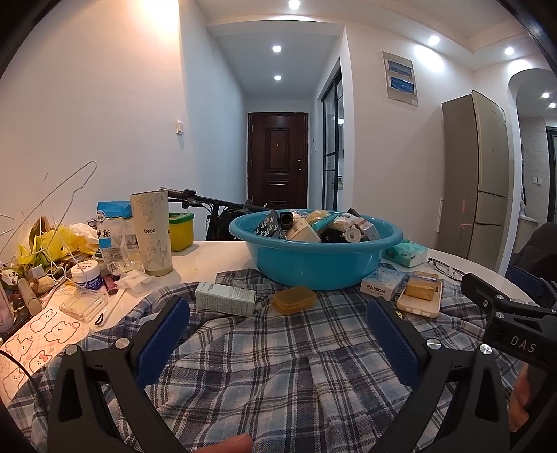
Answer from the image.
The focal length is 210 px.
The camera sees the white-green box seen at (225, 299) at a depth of 26.4 cm.
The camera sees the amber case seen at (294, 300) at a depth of 29.4 cm.
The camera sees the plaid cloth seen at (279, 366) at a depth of 19.5 cm.
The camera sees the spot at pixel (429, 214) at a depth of 160.1 cm.
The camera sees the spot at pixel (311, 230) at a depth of 40.8 cm.
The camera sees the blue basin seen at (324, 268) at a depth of 31.2 cm.
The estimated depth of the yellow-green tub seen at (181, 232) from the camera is 51.7 cm.
